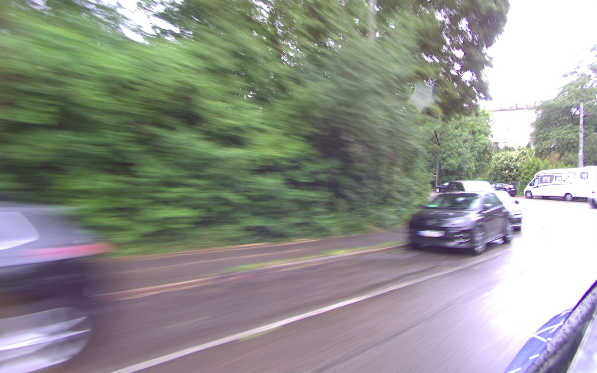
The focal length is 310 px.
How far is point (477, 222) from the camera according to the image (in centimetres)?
721

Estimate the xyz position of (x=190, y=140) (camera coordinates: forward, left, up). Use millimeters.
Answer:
(6315, 2121, 829)

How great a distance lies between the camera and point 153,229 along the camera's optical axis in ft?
20.6

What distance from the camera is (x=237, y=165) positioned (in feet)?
23.0

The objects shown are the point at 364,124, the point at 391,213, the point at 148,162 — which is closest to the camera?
the point at 148,162

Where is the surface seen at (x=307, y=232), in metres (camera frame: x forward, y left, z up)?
(8.67, -0.38, -1.34)

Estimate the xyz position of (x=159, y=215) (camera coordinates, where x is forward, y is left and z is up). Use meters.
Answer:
(6.04, 2.65, -0.62)

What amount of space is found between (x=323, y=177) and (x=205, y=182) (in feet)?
10.5

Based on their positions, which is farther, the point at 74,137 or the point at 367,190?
the point at 367,190

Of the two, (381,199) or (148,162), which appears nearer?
(148,162)

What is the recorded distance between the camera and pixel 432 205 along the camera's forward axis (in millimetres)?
8636

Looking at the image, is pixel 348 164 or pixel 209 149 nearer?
pixel 209 149

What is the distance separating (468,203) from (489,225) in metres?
2.26

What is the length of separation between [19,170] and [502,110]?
267ft

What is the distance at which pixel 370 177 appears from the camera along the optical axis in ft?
36.0

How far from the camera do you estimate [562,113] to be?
4711 centimetres

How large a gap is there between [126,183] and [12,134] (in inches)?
77.1

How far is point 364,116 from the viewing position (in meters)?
7.47

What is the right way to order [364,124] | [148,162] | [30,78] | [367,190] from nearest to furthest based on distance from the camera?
[30,78] < [148,162] < [364,124] < [367,190]

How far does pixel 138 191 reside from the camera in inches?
250

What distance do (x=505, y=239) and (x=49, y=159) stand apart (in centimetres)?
1149

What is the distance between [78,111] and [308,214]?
19.6ft

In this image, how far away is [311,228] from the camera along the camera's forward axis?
29.0 feet
